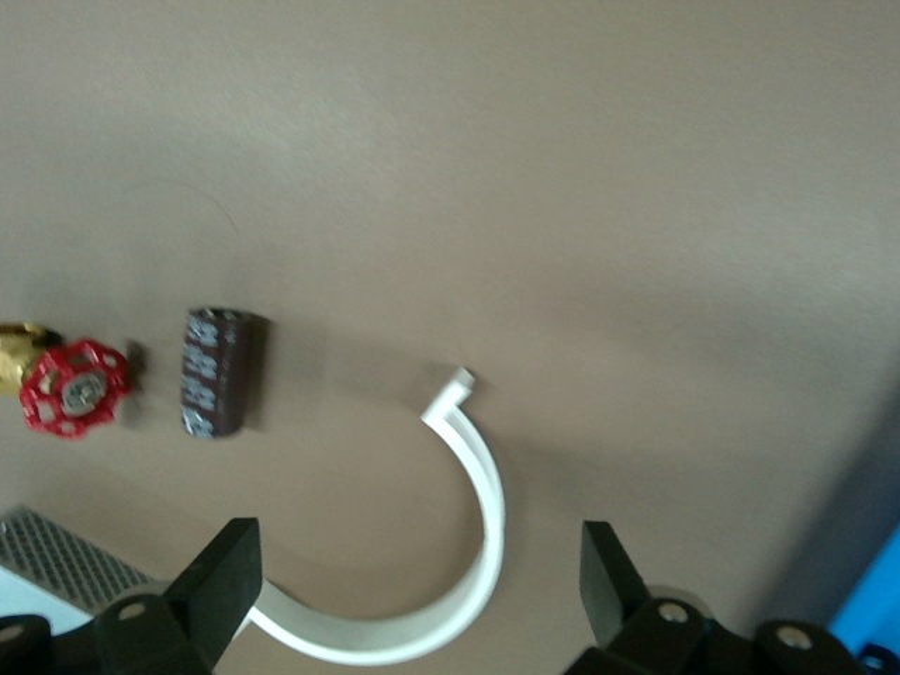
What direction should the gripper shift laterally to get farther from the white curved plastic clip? Right.
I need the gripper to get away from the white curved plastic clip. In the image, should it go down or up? Up.
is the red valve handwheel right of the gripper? No.
